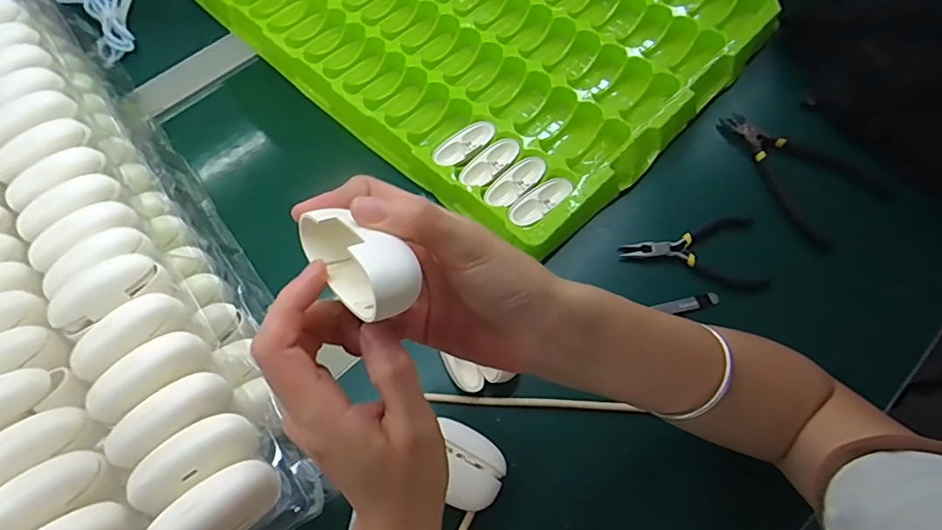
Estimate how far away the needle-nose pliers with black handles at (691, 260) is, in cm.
44.6
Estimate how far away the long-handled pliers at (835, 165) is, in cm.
48.9
